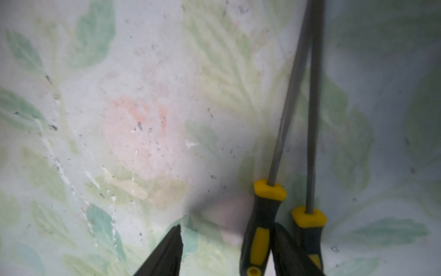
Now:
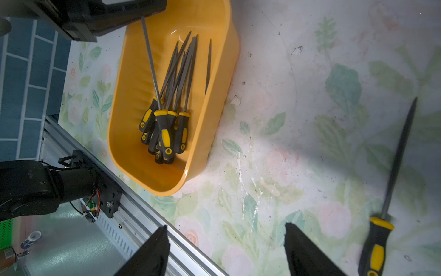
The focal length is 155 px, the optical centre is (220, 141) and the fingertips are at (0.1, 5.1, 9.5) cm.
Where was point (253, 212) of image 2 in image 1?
[109, 232]
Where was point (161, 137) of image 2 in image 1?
out of view
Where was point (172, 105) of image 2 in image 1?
out of view
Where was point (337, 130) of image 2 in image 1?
[233, 40]
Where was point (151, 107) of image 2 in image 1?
out of view
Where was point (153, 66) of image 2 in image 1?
out of view
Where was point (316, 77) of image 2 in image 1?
out of view
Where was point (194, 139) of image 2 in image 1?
out of view
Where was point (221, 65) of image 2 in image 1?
out of view
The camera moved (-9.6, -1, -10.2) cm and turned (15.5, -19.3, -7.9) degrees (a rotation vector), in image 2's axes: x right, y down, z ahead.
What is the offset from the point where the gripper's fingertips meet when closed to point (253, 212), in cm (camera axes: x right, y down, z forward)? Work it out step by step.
Same point in image 1: (109, 232)
Lens distortion: small
With the camera's turn undone = (109, 232) rotated by (-15.5, 19.3, 7.9) degrees = (149, 260)
Parallax in x = 149 − 253 = -104 px
Pixels from centre = 149 − 220 = -71 px
Depth = (focal length × move right − pixels from centre × move ahead) ÷ parallax = (155 × (-9.6) − (-71) × (-10.2)) ÷ (-104) = (-1488 − 724.2) ÷ (-104) = -2212.2 ÷ (-104) = 21.3 cm
Right of the camera ≈ 4.4 cm
Down from the camera ≈ 9.1 cm
Offset = (right, down, depth) − fingertips = (4.4, 9.1, 21.3) − (0.1, 5.1, 9.5) = (4.3, 4.0, 11.8) cm
Between the fingers? no
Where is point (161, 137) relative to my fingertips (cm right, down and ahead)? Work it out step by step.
Same point in image 1: out of view, so can't triangulate
Estimated depth ≈ 23.9 cm
Right of the camera ≈ -9.2 cm
Down from the camera ≈ -0.5 cm
Offset = (right, down, depth) − fingertips = (-9.2, -0.5, 23.9) − (0.1, 5.1, 9.5) = (-9.3, -5.6, 14.4) cm
Between the fingers? no
